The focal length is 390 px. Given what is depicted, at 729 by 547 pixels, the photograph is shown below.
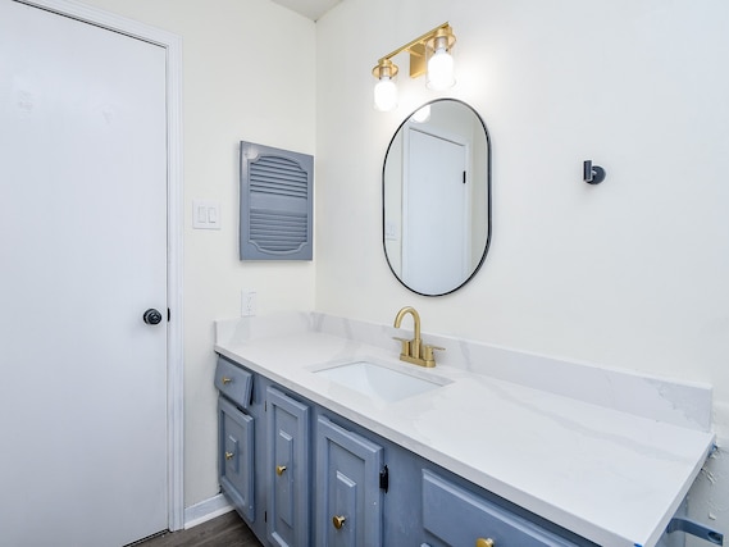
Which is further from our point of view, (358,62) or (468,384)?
(358,62)

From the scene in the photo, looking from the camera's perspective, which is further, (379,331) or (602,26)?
(379,331)

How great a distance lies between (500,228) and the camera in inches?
51.5

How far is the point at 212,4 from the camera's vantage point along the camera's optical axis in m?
1.77

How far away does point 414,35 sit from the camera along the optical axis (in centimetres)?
158

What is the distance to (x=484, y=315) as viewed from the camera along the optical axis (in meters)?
1.36

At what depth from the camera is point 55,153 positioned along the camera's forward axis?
142 cm

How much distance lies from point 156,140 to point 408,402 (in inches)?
57.3

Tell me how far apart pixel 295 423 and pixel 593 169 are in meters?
1.18

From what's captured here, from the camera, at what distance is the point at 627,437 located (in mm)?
876

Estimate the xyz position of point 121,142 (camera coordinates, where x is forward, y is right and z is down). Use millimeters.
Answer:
(1548, -961, -516)

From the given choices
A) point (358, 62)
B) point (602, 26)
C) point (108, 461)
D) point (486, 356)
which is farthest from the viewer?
point (358, 62)

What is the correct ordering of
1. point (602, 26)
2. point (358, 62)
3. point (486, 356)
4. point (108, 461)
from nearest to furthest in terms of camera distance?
point (602, 26) → point (486, 356) → point (108, 461) → point (358, 62)

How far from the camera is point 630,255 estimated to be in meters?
1.02

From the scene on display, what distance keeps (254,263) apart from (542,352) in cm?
134

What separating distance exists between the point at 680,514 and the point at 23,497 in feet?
6.66

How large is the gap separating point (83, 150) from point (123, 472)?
128cm

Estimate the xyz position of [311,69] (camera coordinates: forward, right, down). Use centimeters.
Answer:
(212, -29, -111)

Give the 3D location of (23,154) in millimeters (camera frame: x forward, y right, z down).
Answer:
(1370, -1187, -415)

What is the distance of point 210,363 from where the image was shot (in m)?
1.81

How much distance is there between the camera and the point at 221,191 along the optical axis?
5.94 ft

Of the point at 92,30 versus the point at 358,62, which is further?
the point at 358,62

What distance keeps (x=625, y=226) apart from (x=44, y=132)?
1.91 metres
